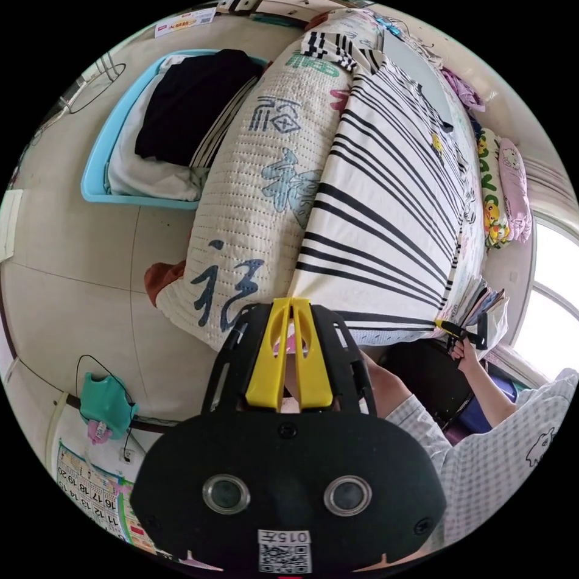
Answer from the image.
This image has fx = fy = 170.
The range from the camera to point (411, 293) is 29.1 cm.
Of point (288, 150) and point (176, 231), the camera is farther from point (176, 231).
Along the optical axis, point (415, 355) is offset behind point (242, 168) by 89.8 cm.
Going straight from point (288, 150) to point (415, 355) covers 148.2 cm.
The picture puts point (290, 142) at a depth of 14.5 cm.
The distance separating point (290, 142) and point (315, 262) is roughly 13.7 cm.
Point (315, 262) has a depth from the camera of 17.5 cm.
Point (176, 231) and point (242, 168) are 45.4 cm apart.
